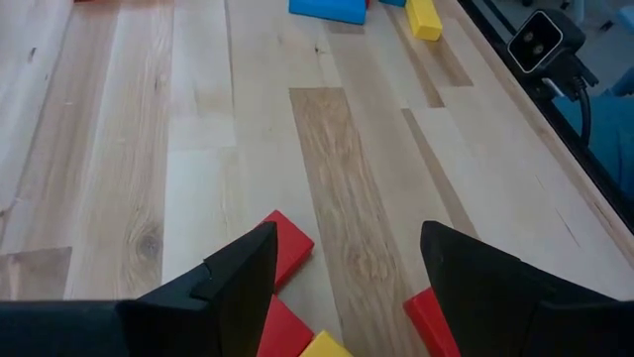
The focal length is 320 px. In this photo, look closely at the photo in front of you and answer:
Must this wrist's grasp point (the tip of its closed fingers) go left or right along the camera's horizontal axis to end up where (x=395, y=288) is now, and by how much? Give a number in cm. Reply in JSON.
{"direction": "right", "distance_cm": 3.3}

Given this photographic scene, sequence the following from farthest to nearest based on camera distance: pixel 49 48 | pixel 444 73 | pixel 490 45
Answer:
pixel 490 45
pixel 444 73
pixel 49 48

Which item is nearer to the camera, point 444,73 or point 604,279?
point 604,279

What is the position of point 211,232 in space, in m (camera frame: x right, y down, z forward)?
(-0.061, 0.029, 0.181)

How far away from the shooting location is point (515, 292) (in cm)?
6.2

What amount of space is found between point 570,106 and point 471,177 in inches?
5.40

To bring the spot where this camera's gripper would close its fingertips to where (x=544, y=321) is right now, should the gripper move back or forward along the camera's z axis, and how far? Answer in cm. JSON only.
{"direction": "back", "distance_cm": 5.5}

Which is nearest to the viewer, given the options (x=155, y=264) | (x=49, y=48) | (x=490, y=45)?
(x=155, y=264)

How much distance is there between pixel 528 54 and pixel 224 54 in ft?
0.912

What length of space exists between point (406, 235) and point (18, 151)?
23.9cm

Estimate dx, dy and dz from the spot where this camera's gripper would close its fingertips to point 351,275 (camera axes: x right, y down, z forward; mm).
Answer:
(8, 34, 73)

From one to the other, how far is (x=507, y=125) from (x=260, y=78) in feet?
0.705

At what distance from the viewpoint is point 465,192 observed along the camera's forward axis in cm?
22.9

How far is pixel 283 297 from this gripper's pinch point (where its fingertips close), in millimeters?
79

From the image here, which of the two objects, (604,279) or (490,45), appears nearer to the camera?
(604,279)

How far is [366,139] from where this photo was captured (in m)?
0.240

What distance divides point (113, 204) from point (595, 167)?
0.359 m

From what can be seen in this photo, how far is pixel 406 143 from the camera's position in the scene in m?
0.246

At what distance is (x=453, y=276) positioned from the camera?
8.3 centimetres

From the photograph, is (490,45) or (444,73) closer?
(444,73)

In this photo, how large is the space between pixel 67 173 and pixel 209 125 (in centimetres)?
8.6

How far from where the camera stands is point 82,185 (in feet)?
0.599

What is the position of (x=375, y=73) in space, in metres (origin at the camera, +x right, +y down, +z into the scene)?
(0.050, -0.095, 0.284)

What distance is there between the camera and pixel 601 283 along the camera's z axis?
20.8cm

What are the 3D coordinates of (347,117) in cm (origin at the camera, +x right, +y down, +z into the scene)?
(2.1, -5.0, 24.9)

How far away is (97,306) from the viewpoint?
1.36 inches

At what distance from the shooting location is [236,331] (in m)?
0.068
